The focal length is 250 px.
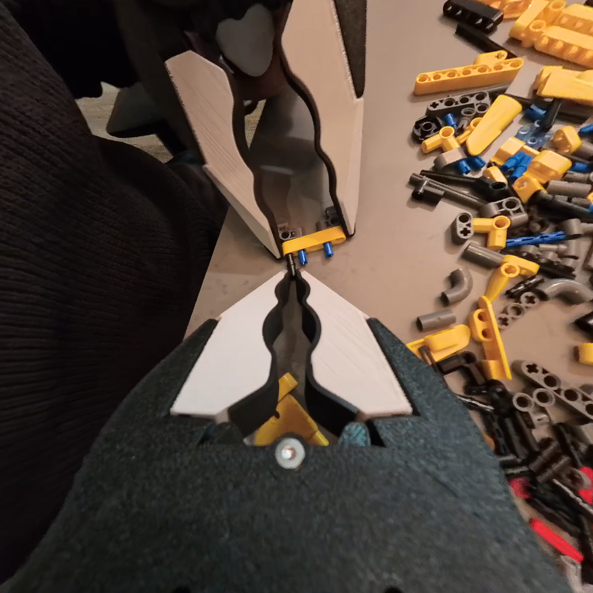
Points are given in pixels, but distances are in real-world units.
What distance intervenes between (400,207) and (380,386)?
0.119 metres

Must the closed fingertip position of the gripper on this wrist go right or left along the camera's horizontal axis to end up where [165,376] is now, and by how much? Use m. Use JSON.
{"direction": "left", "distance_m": 0.039}

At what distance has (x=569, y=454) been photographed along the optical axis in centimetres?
10.3

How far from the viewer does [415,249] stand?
0.142 meters

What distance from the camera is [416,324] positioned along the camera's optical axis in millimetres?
133

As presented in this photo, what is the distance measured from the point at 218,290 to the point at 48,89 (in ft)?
0.554

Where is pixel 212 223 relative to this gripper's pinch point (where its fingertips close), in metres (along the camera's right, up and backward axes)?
(-0.083, 0.058, -0.093)

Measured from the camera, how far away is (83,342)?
16.7cm

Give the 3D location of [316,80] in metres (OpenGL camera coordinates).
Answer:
(0.009, 0.094, -0.108)

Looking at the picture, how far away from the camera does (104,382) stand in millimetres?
181

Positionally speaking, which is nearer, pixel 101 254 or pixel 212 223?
pixel 101 254

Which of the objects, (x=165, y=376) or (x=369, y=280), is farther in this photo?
(x=369, y=280)

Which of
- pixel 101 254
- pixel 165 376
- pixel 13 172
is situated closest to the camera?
pixel 165 376

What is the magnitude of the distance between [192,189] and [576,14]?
32.8cm

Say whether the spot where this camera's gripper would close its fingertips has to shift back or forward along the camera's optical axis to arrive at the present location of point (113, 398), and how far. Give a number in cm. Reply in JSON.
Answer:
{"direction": "forward", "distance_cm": 3.5}

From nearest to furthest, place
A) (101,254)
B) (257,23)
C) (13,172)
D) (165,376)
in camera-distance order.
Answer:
(165,376) < (257,23) < (13,172) < (101,254)

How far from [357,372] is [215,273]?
129mm

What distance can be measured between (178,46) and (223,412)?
14.5 cm

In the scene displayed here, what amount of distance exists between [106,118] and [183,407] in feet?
6.002

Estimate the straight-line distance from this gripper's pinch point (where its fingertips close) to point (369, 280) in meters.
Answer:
0.043

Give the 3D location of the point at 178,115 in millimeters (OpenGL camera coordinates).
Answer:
(-55, 84, -116)

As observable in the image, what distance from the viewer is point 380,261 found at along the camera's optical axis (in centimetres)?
14.6

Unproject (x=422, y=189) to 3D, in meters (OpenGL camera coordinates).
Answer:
(0.072, 0.061, -0.143)

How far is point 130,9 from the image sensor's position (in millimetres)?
100

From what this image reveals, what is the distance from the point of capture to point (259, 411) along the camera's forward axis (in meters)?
0.070

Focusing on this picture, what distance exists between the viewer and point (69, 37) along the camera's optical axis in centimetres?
21.8

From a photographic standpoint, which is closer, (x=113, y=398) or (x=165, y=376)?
(x=165, y=376)
